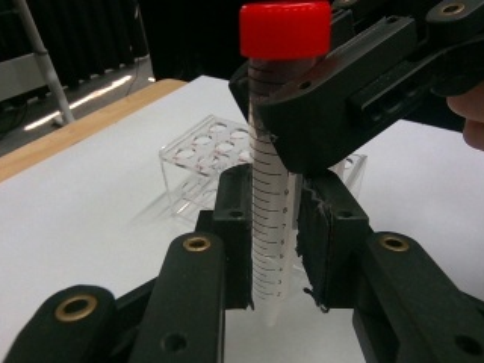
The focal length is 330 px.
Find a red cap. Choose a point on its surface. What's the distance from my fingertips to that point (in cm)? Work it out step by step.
Where the fingertips would meet: at (273, 203), depth ≈ 11.4 cm
Red cap: at (283, 26), depth ≈ 6.8 cm
Forward = object depth - fingertip depth = 6.8 - 11.4 = -4.6 cm
Right of the fingertips ≈ -0.2 cm
Down from the fingertips ≈ -4.0 cm
Distance = √(forward² + right² + down²) = √((-4.6)² + (-0.2)² + (-4.0)²) = 6.1 cm
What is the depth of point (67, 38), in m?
2.00
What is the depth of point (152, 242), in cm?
29.5
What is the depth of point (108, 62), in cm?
228.1
